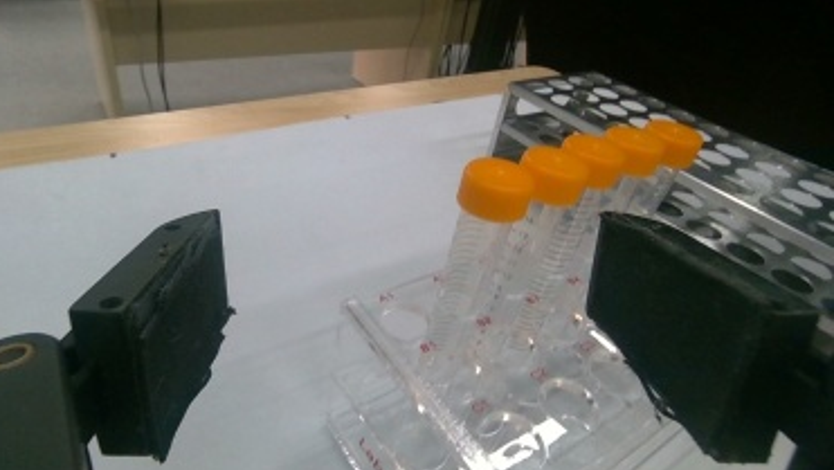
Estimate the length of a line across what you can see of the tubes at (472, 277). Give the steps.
True size ≈ 6.0 cm
Opposite edges: (457, 341), (502, 160)
Size in pixels = √((502 − 457)² + (341 − 160)²) = 187 px
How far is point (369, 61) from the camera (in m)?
2.241
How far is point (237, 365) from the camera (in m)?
0.223
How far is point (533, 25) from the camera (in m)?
1.482
